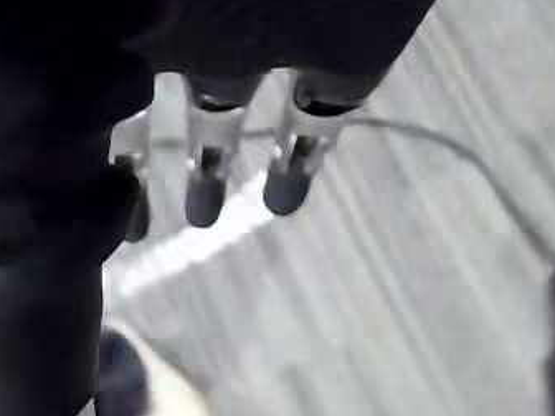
Need depth of the spot at x=43, y=342 from the camera.
Answer:
Approximately 6.5 centimeters
Give an estimate of the distance between the spot at x=481, y=385 and the spot at x=43, y=342.
Answer:
Approximately 59.8 centimeters
What's the length of the vector from the spot at x=450, y=243 to the spot at x=232, y=373?
Answer:
Approximately 30.4 centimeters
camera to the spot at x=549, y=373 distance pls
Answer:
Approximately 56.4 centimeters
